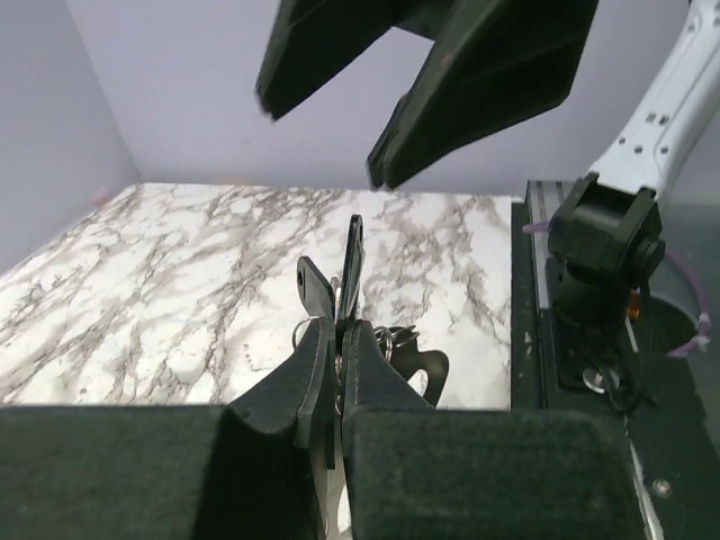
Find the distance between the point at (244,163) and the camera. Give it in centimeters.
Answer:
81.0 centimeters.
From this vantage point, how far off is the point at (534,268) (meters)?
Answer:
0.543 meters.
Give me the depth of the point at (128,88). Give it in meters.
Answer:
0.772 meters.
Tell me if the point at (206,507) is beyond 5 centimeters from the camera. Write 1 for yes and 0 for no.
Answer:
0
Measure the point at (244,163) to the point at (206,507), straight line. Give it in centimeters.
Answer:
83.1 centimeters.
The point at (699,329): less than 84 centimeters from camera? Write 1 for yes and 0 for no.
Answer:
1
